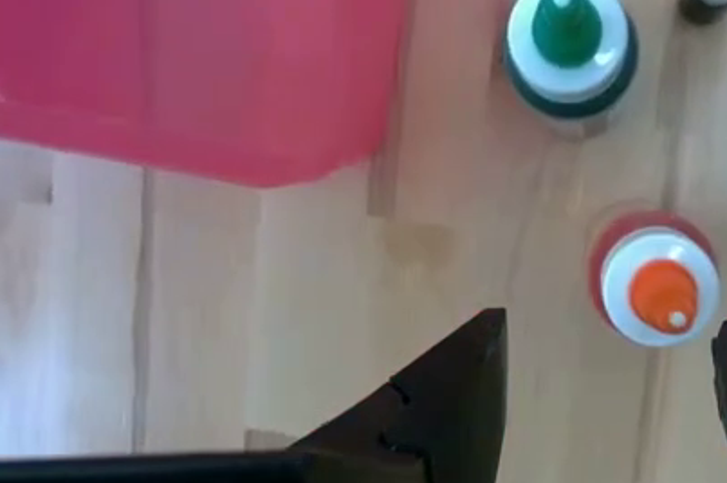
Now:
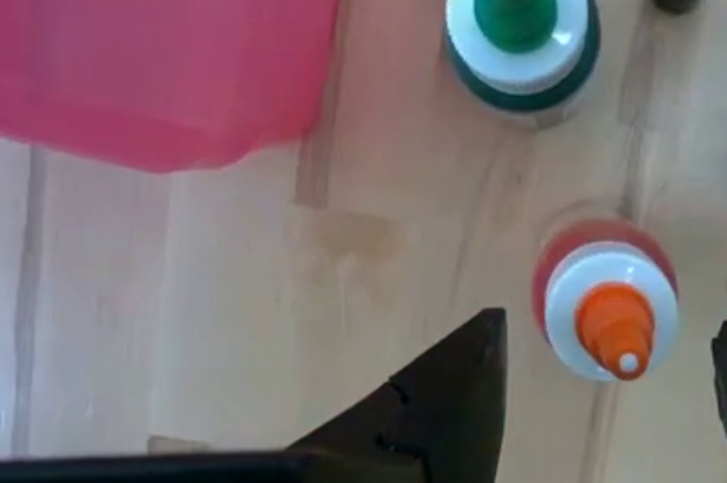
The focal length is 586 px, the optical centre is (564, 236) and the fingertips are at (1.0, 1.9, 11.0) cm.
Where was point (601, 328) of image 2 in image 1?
[653, 300]
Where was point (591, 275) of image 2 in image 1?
[639, 256]
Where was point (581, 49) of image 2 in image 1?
[622, 62]
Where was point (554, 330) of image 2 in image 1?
[611, 305]
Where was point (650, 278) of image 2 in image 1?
[690, 255]
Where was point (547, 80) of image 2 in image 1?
[594, 90]
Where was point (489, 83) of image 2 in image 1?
[545, 96]
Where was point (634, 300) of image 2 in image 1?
[682, 275]
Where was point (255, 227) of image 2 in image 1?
[333, 236]
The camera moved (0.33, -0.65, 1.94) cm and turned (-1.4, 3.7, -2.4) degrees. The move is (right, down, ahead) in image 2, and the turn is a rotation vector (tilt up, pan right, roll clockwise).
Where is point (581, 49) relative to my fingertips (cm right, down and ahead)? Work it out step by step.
Match in image 1: (622, 62)
Lens distortion: small
With the camera's turn undone = (622, 62) rotated by (1.4, -3.7, 2.4) degrees = (592, 49)
Disparity in x = 592 - 581 = 11 px
Pixels from centre = 592 - 564 = 28 px
Depth = (focal length * move right - pixels from centre * move ahead) / disparity = (586 * 0.33 - 28 * 1.94) / 11 = (193.38 - 54.32) / 11 = 139.06 / 11 = 12.6 cm
Right of the camera = (x - centre x) * depth / focal length = (581 - 564) * 12.6 / 586 = 0.4 cm
Down from the camera = (y - centre y) * depth / focal length = (49 - 236) * 12.6 / 586 = -4.0 cm
From the fingertips = (right, down, depth) - fingertips = (0.4, -4.0, 12.6) - (1.0, 1.9, 11.0) = (-0.6, -5.9, 1.6) cm
Is that point where the fingertips would close? no
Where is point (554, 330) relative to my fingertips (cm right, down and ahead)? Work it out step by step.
Match in image 1: (611, 305)
Lens distortion: small
With the camera's turn undone = (611, 305) rotated by (1.4, -3.7, 2.4) degrees = (570, 291)
Disparity in y = 291 - 330 = -39 px
Pixels from centre = 291 - 236 = 55 px
Depth = (focal length * move down - pixels from centre * move ahead) / disparity = (586 * (-0.65) - 55 * 1.94) / (-39) = (-380.9 - 106.7) / (-39) = -487.6 / (-39) = 12.5 cm
Right of the camera = (x - centre x) * depth / focal length = (554 - 564) * 12.5 / 586 = -0.2 cm
Down from the camera = (y - centre y) * depth / focal length = (330 - 236) * 12.5 / 586 = 2.0 cm
From the fingertips = (right, down, depth) - fingertips = (-0.2, 2.0, 12.5) - (1.0, 1.9, 11.0) = (-1.2, 0.1, 1.5) cm
Is that point where the fingertips would close? maybe
